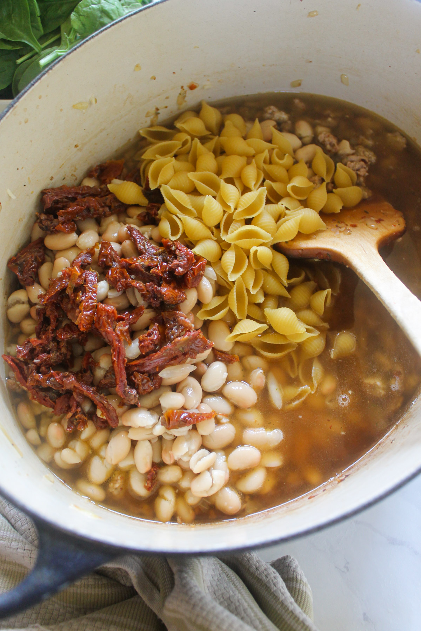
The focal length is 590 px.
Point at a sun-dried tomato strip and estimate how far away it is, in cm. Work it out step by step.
Location: (117, 347)
Opposite edges: (105, 305), (131, 404)
Size in pixels = √((131 - 105)² + (404 - 305)²) = 102 px
Actual size ≈ 4.7 cm
Distance = focal length × actual size / size in pixels = 590 × 4.7 / 102 = 27.2 cm
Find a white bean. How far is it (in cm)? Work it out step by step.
Location: (165, 503)
Opposite edges: (163, 521), (167, 486)
Size in pixels = √((167 - 163)² + (521 - 486)²) = 35 px
Actual size ≈ 1.7 cm
Distance = focal length × actual size / size in pixels = 590 × 1.7 / 35 = 28.7 cm
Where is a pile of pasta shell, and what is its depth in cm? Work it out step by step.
Location: (245, 221)
Opposite edges: (188, 111), (317, 355)
Size in pixels = √((317 - 188)² + (355 - 111)²) = 276 px
Actual size ≈ 14.4 cm
Distance = focal length × actual size / size in pixels = 590 × 14.4 / 276 = 30.8 cm
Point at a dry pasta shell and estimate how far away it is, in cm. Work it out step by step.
Location: (273, 345)
Opposite edges: (251, 343), (296, 347)
Size in pixels = √((296 - 251)² + (347 - 343)²) = 45 px
Actual size ≈ 2.3 cm
Distance = focal length × actual size / size in pixels = 590 × 2.3 / 45 = 30.2 cm
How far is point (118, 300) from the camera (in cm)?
28.0
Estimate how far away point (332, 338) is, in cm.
30.8
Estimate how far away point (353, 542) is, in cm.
29.8
